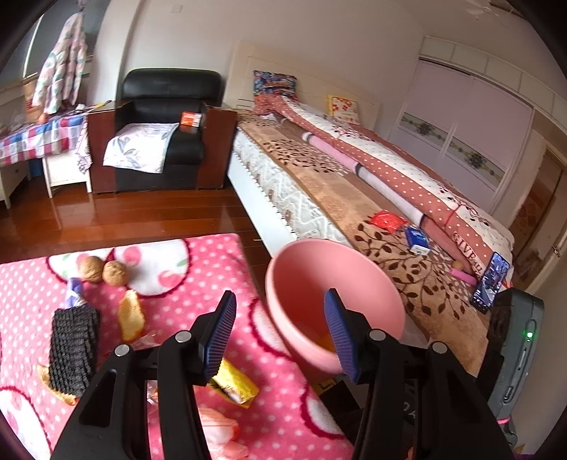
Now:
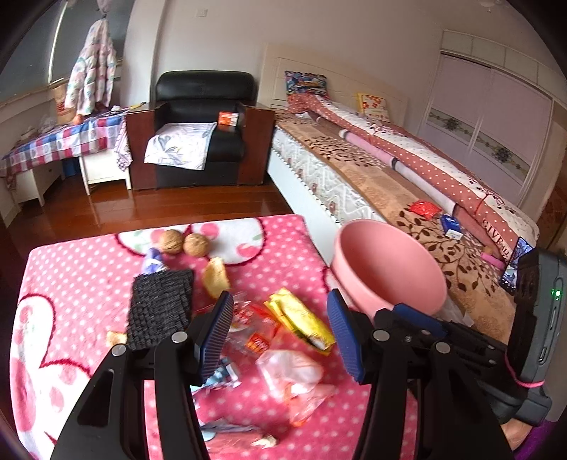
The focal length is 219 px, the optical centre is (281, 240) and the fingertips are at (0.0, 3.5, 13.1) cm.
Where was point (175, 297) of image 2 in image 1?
[82, 340]
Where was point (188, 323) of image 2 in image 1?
[91, 372]
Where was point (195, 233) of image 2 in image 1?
[115, 261]
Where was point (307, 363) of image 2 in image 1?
[215, 423]
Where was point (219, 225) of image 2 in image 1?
[142, 249]
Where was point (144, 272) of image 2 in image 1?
[64, 305]
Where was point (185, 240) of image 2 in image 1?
[103, 269]
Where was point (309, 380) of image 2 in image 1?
[217, 440]
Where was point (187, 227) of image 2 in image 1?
[110, 252]
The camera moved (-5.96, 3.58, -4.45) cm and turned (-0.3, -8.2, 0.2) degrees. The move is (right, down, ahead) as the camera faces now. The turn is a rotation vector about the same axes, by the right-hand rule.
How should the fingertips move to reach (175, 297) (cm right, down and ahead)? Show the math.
Match in image 1: (82, 340)
Lens distortion: too large to triangulate
Depth ≈ 18.5 cm
Right of the camera ≈ -10.0 cm
Down from the camera ≈ 5.4 cm
Offset = (right, down, depth) - fingertips = (-10.0, 5.4, 18.5) - (0.0, 3.5, 13.1) = (-10.0, 1.9, 5.4) cm
Between the fingers? no
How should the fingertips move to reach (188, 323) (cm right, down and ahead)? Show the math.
Match in image 1: (91, 372)
Lens distortion: too large to triangulate
Depth ≈ 16.7 cm
Right of the camera ≈ -8.1 cm
Down from the camera ≈ 7.2 cm
Offset = (right, down, depth) - fingertips = (-8.1, 7.2, 16.7) - (0.0, 3.5, 13.1) = (-8.1, 3.7, 3.6) cm
Between the fingers? no
